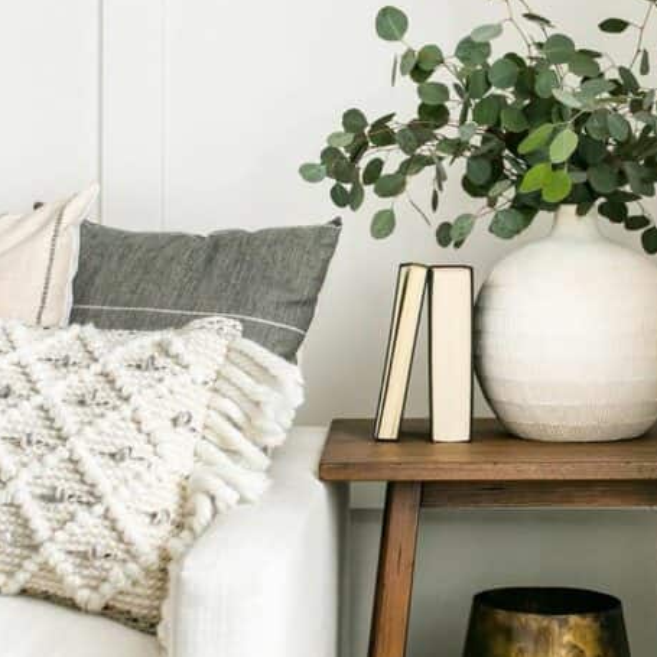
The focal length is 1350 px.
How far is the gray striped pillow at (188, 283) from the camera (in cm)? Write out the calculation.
Opposite edges: (78, 258), (322, 292)
Physical span ≈ 31.6 cm
Span in the image = sqrt((322 - 78)^2 + (292 - 258)^2) = 246 px
Depth = focal length * physical span / span in the image = 1350 * 31.6 / 246 = 173.4 cm
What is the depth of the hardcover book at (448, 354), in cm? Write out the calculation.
Opposite edges: (450, 266), (450, 443)
Physical span ≈ 22.9 cm
Span in the image = 443 - 266 = 177 px
Depth = focal length * physical span / span in the image = 1350 * 22.9 / 177 = 174.7 cm
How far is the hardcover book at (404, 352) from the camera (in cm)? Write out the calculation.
Opposite edges: (414, 262), (387, 441)
Physical span ≈ 23.4 cm
Span in the image = sqrt((414 - 387)^2 + (441 - 262)^2) = 181 px
Depth = focal length * physical span / span in the image = 1350 * 23.4 / 181 = 174.5 cm
